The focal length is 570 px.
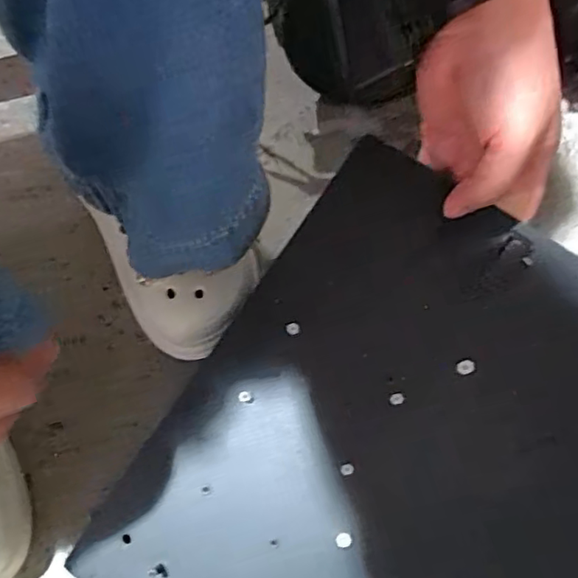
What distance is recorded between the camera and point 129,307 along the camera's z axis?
1.614 feet

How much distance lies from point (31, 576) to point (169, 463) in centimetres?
17.1

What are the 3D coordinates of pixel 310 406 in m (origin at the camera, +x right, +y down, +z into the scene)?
(0.012, 0.074, 0.345)

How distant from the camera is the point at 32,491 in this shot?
16.65 inches

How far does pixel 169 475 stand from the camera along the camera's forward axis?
1.126 feet

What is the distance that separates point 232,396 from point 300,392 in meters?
0.042

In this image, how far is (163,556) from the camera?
1.082ft

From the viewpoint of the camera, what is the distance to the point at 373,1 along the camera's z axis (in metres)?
0.484

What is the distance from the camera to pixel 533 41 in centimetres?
29.4

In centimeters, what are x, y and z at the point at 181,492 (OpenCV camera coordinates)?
(-6.8, 12.8, 33.9)

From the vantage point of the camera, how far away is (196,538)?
332mm

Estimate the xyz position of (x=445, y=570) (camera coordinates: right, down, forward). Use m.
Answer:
(0.088, 0.162, 0.314)

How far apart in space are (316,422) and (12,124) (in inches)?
16.97

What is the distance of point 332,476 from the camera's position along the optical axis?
331mm

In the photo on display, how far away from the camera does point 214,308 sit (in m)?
0.423

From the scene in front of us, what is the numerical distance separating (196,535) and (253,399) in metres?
0.091

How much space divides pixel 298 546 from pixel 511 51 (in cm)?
28.1
